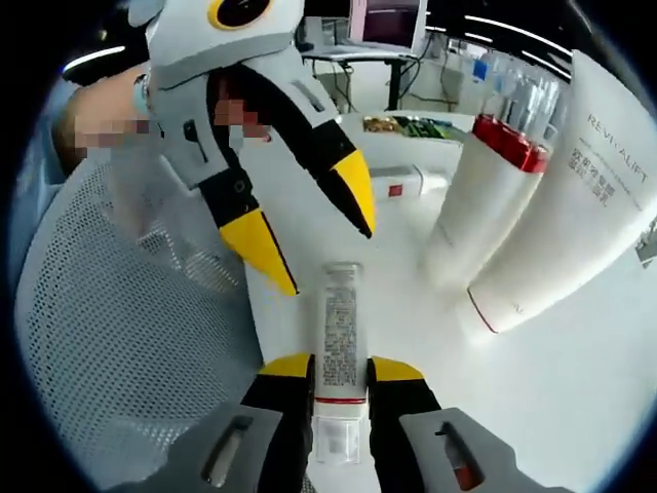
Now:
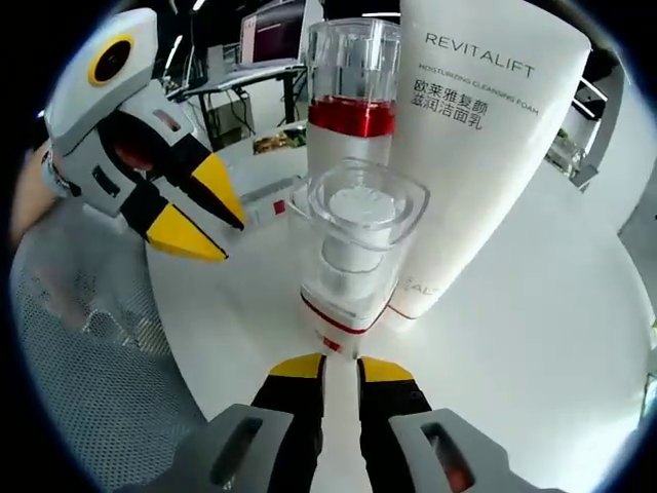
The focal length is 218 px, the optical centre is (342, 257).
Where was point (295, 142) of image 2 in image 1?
[405, 130]
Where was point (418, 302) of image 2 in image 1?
[504, 318]
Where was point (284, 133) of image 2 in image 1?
[394, 118]
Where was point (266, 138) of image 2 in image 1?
[376, 118]
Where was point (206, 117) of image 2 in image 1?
hidden
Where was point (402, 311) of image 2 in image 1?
[488, 322]
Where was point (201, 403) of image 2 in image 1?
[263, 355]
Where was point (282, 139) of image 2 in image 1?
[392, 123]
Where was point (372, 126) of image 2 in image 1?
[527, 163]
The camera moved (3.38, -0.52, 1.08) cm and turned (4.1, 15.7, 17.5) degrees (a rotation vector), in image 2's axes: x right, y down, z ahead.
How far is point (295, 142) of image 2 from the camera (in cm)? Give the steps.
Match in image 1: (405, 130)
Lens distortion: too large to triangulate
Depth ~ 32.8 cm
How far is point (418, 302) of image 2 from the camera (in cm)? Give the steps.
Match in image 1: (504, 318)
Lens distortion: too large to triangulate
Depth ~ 10.5 cm
